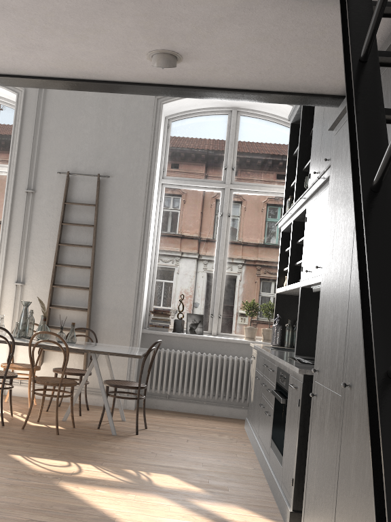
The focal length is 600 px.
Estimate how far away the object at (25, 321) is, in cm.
639.7
